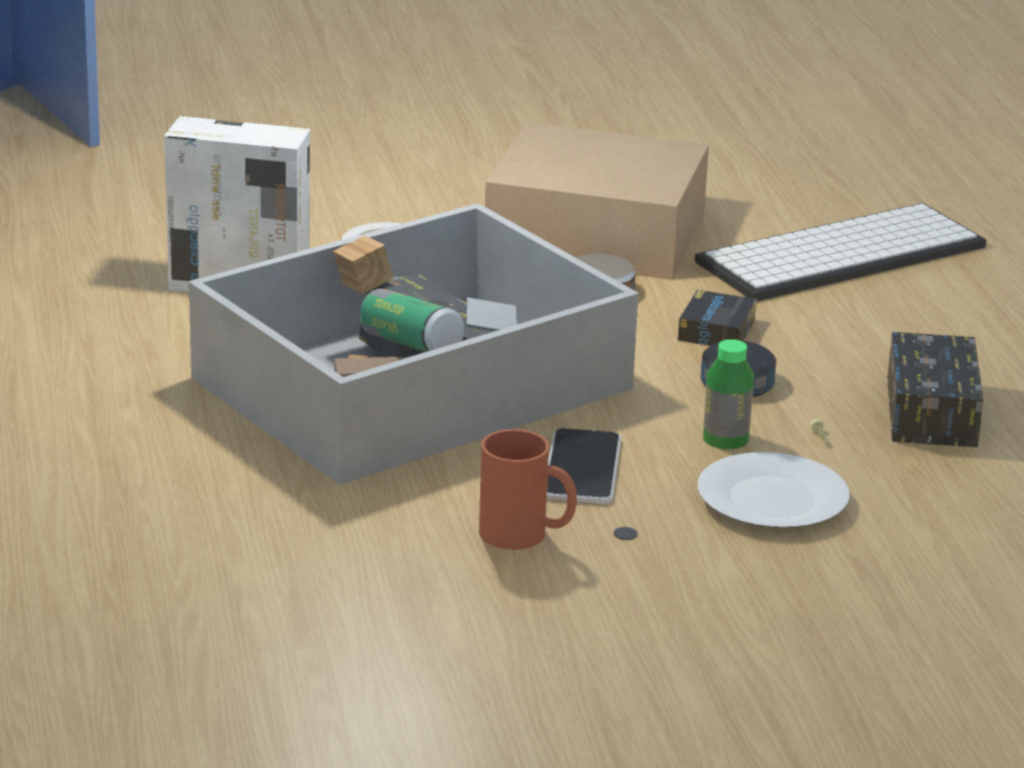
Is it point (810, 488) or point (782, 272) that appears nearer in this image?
point (810, 488)

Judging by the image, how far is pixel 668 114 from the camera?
3.952 metres

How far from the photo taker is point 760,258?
11.431 ft

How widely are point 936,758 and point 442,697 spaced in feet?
1.498

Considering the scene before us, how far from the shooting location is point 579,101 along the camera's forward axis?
13.077 ft

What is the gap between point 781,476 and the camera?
3.012 meters

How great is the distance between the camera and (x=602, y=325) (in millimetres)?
3125

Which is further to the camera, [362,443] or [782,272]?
[782,272]

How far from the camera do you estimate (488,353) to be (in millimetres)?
3034

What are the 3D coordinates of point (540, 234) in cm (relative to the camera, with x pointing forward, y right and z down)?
(347.7, 3.5, -18.4)

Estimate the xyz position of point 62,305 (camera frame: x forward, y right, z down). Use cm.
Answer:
(334.2, -53.3, -9.3)

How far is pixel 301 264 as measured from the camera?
3.206 m

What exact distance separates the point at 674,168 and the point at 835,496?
69.3 cm

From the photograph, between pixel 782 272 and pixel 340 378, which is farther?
pixel 782 272

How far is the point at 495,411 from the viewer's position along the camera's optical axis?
121.02 inches

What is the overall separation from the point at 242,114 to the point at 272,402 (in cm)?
94.7

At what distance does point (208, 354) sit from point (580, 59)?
117.8 centimetres
